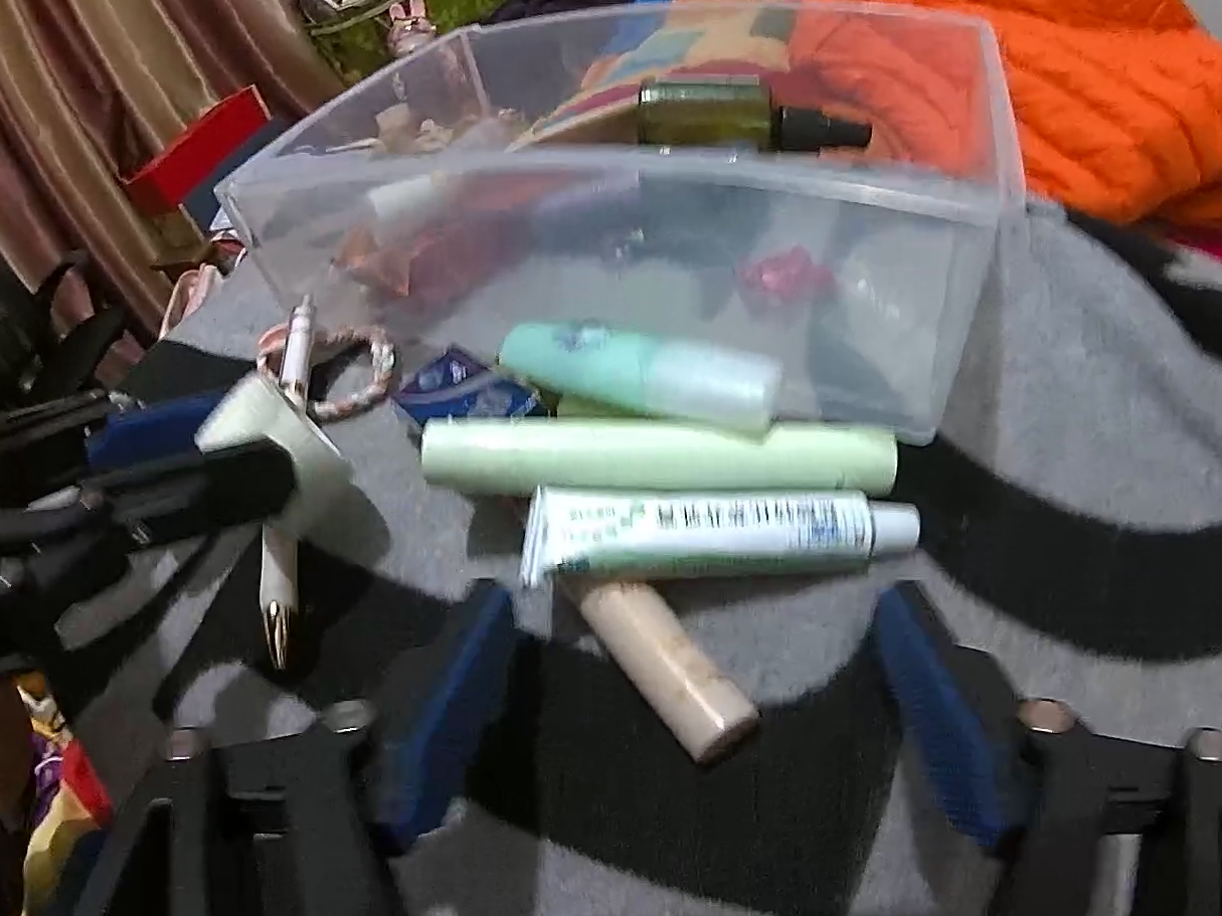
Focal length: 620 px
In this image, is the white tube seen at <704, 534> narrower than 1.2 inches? Yes
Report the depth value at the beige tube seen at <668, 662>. I'd say 4.3 inches.
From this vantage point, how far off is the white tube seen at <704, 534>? That's 4.8 inches.
